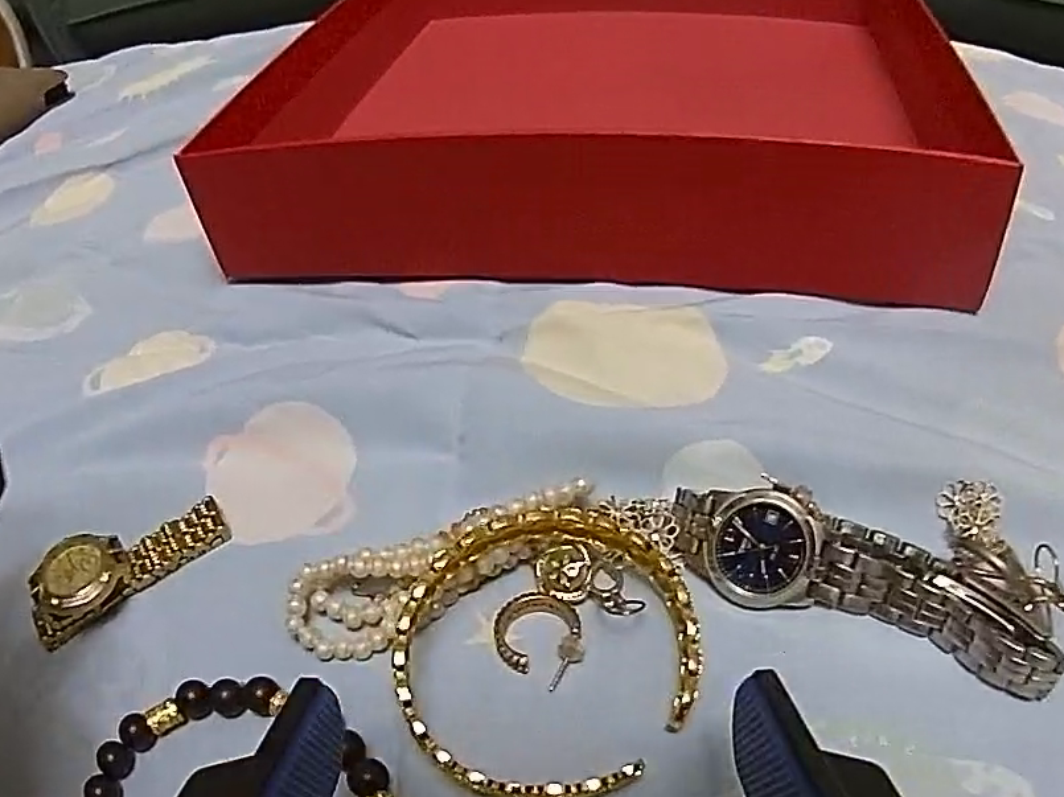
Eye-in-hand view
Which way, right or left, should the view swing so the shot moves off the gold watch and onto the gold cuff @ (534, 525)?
right
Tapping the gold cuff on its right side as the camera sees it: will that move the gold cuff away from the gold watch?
no
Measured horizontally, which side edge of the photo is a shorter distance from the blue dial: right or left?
right
